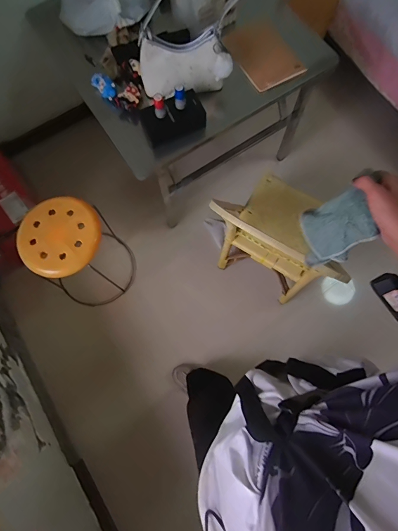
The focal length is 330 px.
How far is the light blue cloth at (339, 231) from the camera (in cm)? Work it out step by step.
Edges: (305, 260), (375, 223)
Actual span ~ 13.0 cm
Span in pixels = sqrt((375 - 305)**2 + (260 - 223)**2) = 79 px
Distance = focal length * actual span / span in pixels = 330 * 13.0 / 79 = 54.3 cm
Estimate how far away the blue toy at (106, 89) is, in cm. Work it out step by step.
Edges: (92, 75), (117, 105)
Actual span ~ 12.6 cm
Span in pixels = sqrt((117 - 92)**2 + (105 - 75)**2) = 39 px
Distance = focal length * actual span / span in pixels = 330 * 12.6 / 39 = 106.6 cm
